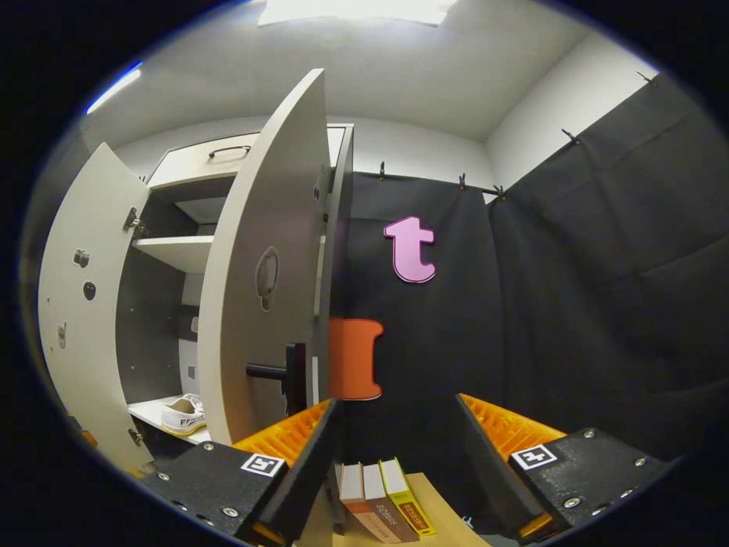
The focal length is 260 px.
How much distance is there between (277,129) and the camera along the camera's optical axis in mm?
154

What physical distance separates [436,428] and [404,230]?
0.797 meters

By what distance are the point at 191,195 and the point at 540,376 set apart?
1126mm

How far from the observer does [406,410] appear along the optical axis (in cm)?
68.2

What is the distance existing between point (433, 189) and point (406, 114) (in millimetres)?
1193

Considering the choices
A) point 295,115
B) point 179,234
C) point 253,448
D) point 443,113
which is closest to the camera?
point 253,448

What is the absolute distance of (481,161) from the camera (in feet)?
5.325

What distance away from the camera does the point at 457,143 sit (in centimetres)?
168.4

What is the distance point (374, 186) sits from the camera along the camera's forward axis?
0.987 metres

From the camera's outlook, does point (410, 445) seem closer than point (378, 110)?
Yes

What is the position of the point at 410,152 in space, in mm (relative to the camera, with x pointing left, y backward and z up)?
(-310, -1591, 989)

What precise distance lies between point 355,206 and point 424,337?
1.990ft

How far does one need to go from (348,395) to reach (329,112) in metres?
2.149

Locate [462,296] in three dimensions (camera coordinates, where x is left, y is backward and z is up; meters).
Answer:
(-0.335, -0.810, -0.088)

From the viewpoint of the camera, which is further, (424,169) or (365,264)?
(424,169)

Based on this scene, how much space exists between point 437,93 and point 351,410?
2148 mm

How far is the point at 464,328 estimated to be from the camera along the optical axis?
0.768 meters

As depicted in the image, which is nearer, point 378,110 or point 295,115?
point 295,115

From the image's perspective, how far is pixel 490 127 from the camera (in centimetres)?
154.0

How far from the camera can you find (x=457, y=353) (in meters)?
0.739

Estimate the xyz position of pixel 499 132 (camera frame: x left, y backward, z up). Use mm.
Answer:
(-1012, -1458, 1277)

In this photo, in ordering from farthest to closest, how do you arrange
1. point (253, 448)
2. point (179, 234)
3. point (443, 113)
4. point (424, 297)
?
1. point (443, 113)
2. point (424, 297)
3. point (179, 234)
4. point (253, 448)

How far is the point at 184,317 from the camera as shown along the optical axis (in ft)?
2.080
